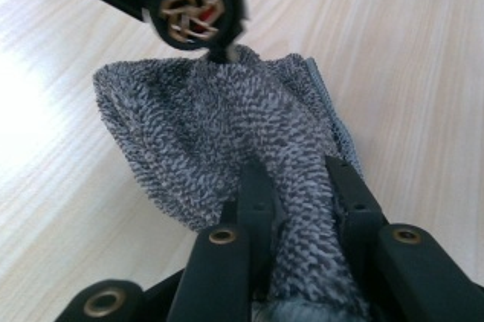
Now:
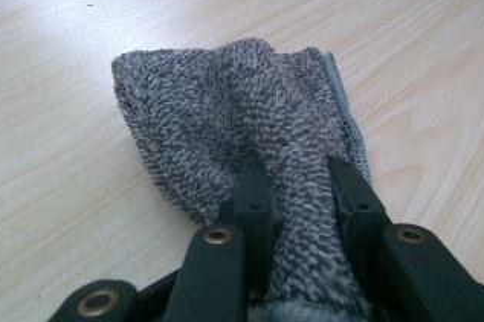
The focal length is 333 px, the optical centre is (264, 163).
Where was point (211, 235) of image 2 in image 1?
on the gripper
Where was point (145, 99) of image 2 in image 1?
moved
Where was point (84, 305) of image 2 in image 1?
on the gripper
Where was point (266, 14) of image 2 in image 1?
out of view
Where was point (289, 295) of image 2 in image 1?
moved
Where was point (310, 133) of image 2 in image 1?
moved
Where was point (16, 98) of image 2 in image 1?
out of view
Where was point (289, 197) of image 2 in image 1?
moved
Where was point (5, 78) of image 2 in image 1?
out of view
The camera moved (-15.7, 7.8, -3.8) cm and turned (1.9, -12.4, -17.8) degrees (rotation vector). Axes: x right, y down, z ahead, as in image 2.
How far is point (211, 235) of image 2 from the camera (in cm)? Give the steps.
Same point in image 1: it moves with the camera, so can't triangulate
Depth by eye ≈ 7.1 cm
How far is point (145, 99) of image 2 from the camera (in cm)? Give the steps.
Same point in image 1: it moved, so can't triangulate
Depth by eye ≈ 11.0 cm
